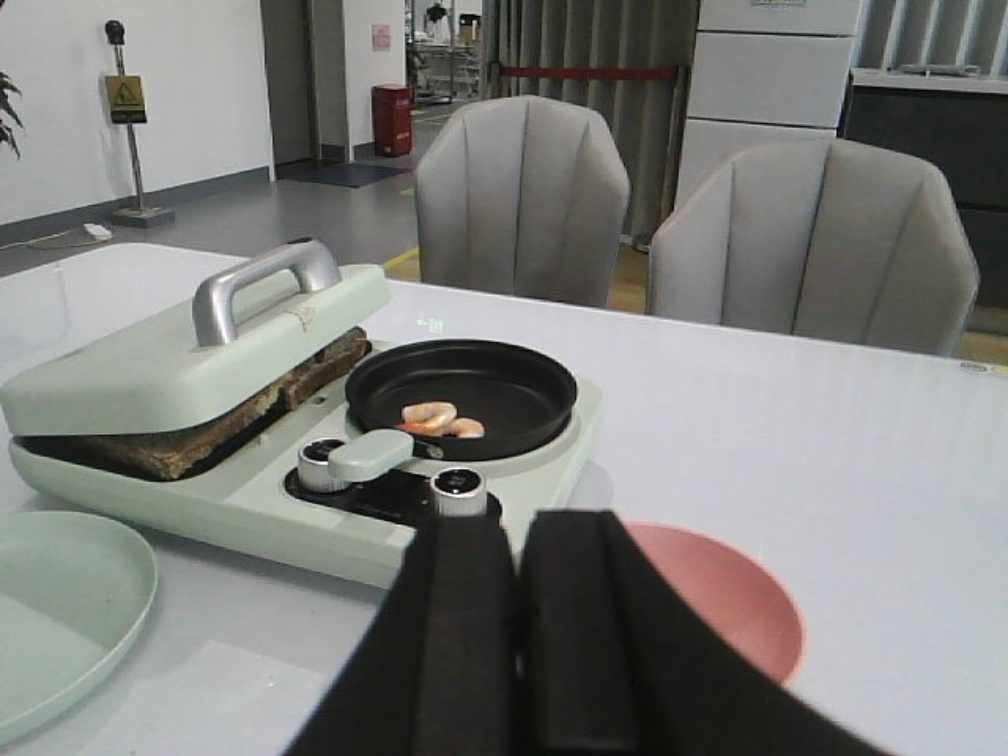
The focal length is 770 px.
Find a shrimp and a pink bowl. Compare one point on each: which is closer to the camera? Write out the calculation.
Shrimp: at (429, 418), depth ≈ 51.7 cm
Pink bowl: at (736, 597), depth ≈ 41.3 cm
Depths: 41.3 < 51.7
Closer: pink bowl
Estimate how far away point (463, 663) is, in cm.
7.9
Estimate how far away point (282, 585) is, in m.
0.463
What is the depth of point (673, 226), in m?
1.257
